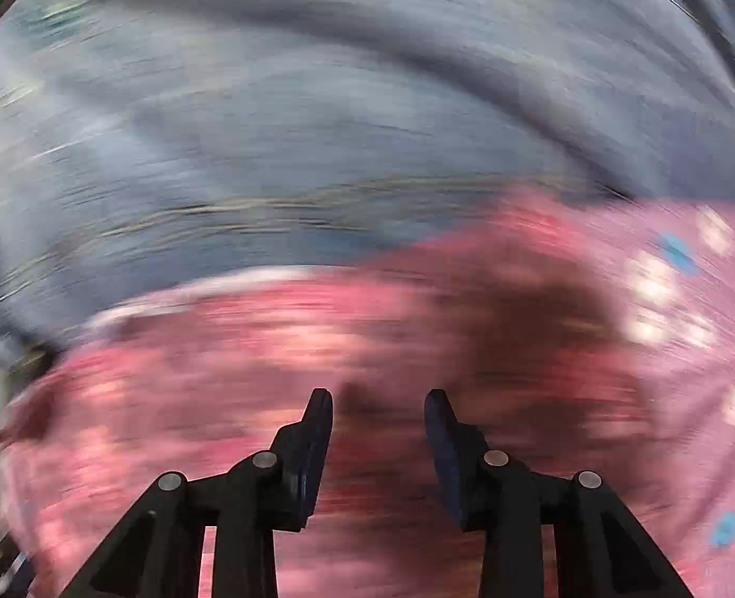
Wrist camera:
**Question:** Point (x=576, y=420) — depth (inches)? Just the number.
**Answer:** 4.0

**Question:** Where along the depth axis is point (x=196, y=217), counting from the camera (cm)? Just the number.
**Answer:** 14.9

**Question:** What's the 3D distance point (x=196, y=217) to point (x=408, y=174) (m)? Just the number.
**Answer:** 0.109

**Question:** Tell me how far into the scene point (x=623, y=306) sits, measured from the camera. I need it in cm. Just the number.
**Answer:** 11.1

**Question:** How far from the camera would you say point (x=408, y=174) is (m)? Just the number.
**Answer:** 0.139

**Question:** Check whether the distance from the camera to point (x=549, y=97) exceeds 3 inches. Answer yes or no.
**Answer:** yes

